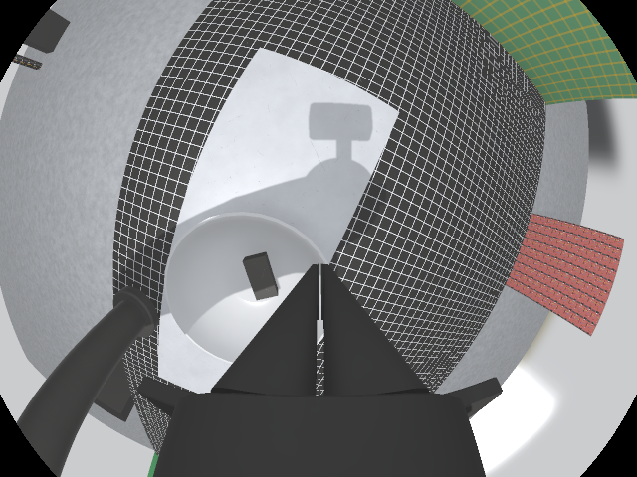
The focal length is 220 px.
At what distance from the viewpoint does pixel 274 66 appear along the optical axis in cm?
22.1

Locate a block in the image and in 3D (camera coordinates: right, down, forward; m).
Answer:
(261, 275), at (-0.071, 0.046, 0.264)

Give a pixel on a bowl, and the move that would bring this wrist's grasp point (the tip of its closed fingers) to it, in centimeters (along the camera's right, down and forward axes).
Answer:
(222, 282), offset (-13.0, 4.4, 16.6)

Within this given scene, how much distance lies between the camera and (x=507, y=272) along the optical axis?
370 millimetres

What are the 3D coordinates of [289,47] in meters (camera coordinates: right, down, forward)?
(-0.039, -0.257, 0.215)

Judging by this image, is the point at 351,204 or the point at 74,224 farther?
the point at 74,224

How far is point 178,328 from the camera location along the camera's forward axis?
0.287m

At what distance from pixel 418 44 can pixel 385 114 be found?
0.540 feet

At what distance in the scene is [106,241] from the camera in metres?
1.000

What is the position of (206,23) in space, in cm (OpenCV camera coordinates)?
(-16.5, -31.7, 18.1)

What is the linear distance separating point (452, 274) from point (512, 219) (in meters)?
0.199

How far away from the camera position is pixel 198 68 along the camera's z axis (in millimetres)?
203

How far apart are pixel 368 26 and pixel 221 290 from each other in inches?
17.62

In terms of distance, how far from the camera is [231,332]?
26.3cm

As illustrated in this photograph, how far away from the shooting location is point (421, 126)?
0.877 feet

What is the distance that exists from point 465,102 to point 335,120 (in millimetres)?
241

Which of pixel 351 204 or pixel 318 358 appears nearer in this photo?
pixel 351 204

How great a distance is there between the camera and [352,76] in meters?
0.238
